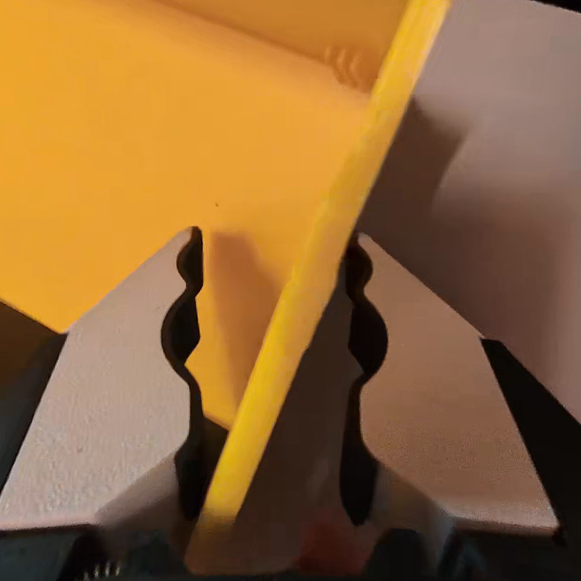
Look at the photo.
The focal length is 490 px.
Q1. Depth estimate for the spot at (173, 425), please.
a) 25.3 cm
b) 13.7 cm
c) 4.0 cm
d) 7.5 cm
A1. d)

Q2. Compare the depth of the spot at (58, 499) and the spot at (202, 13). Which is farther?
a) the spot at (58, 499)
b) the spot at (202, 13)
A2. b)

Q3. How much distance separates the camera from the spot at (479, 77)?
a) 13.6 cm
b) 3.1 cm
c) 6.5 cm
d) 1.5 cm
A3. a)

Q4. Compute the depth difference, the spot at (224, 227) minus the spot at (463, 330).
a) 1.8 cm
b) 13.3 cm
c) 3.5 cm
d) 6.8 cm
A4. d)

